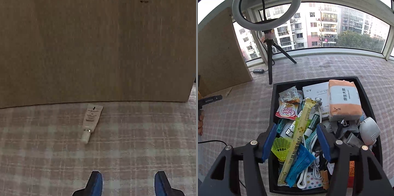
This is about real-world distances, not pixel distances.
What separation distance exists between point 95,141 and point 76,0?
0.605ft

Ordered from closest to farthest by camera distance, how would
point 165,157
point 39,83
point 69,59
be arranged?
1. point 165,157
2. point 69,59
3. point 39,83

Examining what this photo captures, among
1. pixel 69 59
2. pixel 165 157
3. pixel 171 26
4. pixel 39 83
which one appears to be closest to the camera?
pixel 171 26

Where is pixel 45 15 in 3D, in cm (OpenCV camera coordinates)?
(-6.8, -10.4, 18.5)

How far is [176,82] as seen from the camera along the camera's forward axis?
22.8 cm

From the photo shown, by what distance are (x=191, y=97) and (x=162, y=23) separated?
145 millimetres

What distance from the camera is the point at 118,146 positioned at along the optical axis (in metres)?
0.217

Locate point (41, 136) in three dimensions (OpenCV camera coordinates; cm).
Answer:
(-8.8, 5.6, 24.3)

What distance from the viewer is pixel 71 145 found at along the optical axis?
22.8cm

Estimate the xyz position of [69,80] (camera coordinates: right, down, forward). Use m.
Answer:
(-0.042, -0.027, 0.246)

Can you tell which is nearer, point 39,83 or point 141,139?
point 141,139

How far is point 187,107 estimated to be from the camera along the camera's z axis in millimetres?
242

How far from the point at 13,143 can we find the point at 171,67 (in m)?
0.265

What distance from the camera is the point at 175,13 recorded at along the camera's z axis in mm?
166

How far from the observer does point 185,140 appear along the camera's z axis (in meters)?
0.208

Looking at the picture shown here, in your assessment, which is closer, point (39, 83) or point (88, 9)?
point (88, 9)

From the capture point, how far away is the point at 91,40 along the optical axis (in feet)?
0.670

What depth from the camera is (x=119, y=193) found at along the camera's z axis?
0.178 metres

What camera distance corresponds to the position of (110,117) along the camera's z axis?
0.816ft

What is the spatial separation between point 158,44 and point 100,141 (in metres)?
0.151

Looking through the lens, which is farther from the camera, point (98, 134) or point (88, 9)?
point (98, 134)

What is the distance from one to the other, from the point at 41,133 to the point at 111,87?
0.422 feet

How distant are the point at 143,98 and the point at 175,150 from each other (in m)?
0.094
